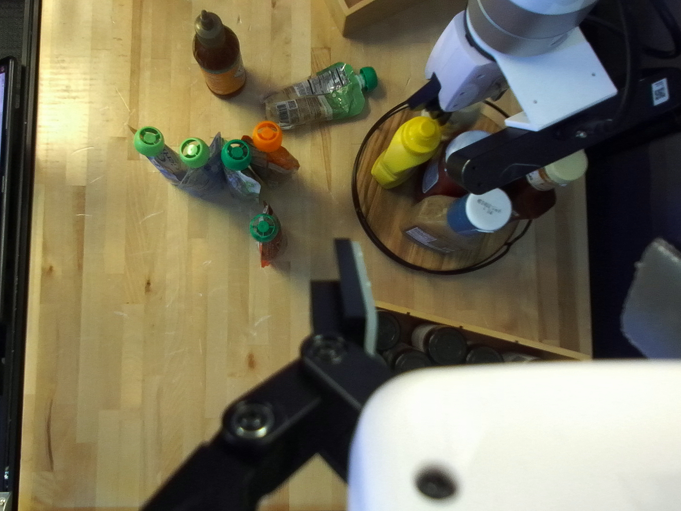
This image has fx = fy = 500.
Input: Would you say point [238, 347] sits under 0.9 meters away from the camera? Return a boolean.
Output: True
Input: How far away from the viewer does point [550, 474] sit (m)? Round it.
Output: 0.07 meters
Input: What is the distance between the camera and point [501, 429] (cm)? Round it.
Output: 8 centimeters
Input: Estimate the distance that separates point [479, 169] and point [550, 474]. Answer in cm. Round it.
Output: 36 centimeters
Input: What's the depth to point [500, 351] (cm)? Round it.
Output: 66 centimeters
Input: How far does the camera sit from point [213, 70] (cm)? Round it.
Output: 59 centimeters
